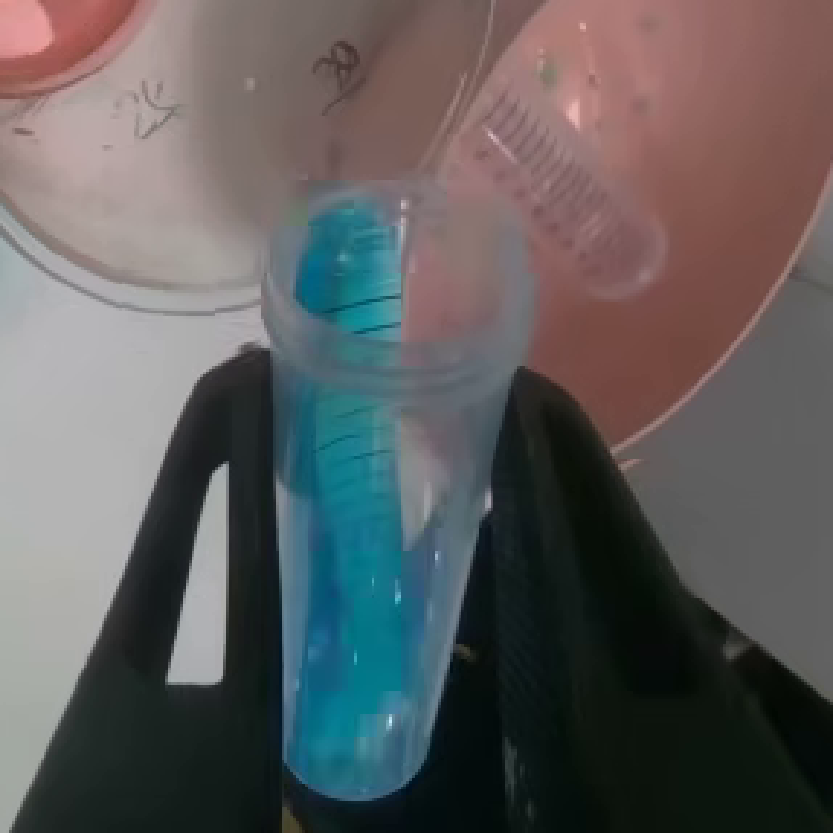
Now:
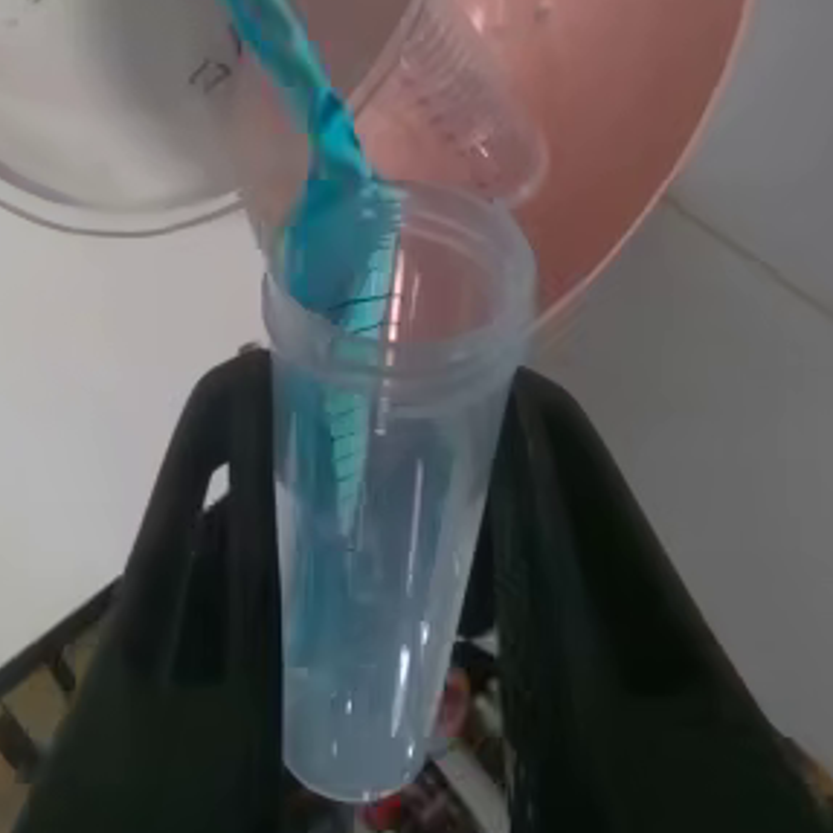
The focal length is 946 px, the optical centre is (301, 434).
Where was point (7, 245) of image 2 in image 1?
[130, 367]
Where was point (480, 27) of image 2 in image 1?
[577, 122]
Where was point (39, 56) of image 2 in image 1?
[148, 189]
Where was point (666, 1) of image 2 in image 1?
[766, 70]
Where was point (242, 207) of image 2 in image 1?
hidden
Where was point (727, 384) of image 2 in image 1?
out of view
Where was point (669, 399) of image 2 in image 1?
out of view
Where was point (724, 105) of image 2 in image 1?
out of view
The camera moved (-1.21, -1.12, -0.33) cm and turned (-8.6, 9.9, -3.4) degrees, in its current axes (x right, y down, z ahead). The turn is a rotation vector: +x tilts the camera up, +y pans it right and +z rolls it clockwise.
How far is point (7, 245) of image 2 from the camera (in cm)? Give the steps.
In image 1: (130, 367)
Lens distortion: small
With the camera's turn undone = (130, 367) rotated by (8.6, -9.9, 3.4) degrees = (-44, 199)
Disparity in x = -44 − 7 = -51 px
Pixels from centre = -44 − 301 = -345 px
Depth = (focal length × move right − pixels from centre × move ahead) / disparity = (946 × (-1.21) − (-345) × (-0.33)) / (-51) = (-1144.66 − 113.85) / (-51) = -1258.51 / (-51) = 24.7 cm
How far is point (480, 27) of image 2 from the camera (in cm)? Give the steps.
In image 1: (577, 122)
Lens distortion: small
With the camera's turn undone = (577, 122) rotated by (8.6, -9.9, 3.4) degrees = (440, -17)
Disparity in y = -17 − 27 = -44 px
Pixels from centre = -17 − 434 = -451 px
Depth = (focal length × move down − pixels from centre × move ahead) / disparity = (946 × (-1.12) − (-451) × (-0.33)) / (-44) = (-1059.52 − 148.83) / (-44) = -1208.35 / (-44) = 27.5 cm
